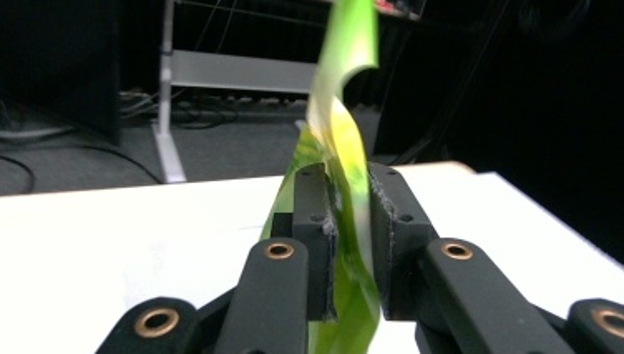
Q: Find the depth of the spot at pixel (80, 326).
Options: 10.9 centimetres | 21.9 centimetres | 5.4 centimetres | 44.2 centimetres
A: 21.9 centimetres
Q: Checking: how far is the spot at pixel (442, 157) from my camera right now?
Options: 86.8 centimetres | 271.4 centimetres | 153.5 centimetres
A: 153.5 centimetres
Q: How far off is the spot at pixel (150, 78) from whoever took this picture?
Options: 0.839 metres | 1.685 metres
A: 1.685 metres
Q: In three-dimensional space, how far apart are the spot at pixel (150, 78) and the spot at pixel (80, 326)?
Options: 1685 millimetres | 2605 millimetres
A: 1685 millimetres
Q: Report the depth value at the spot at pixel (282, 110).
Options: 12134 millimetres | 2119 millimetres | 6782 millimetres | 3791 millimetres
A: 2119 millimetres
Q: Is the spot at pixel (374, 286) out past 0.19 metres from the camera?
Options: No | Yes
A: No
